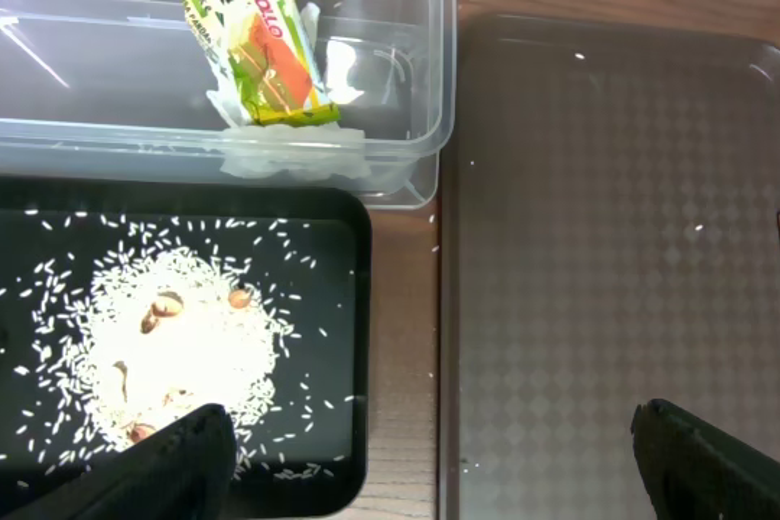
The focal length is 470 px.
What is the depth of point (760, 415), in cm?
33.4
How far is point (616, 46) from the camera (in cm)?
37.0
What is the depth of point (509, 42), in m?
0.360
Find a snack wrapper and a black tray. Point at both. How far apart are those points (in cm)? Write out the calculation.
Snack wrapper: pixel (249, 31), depth ≈ 25.1 cm
Black tray: pixel (15, 244), depth ≈ 29.2 cm
Gap in the image plane ≈ 19.9 cm
Depth gap = 29.2 - 25.1 = 4.1 cm
Distance = √(gap in the image plane² + depth gap²) = √(19.9² + 4.1²) = 20.3 cm
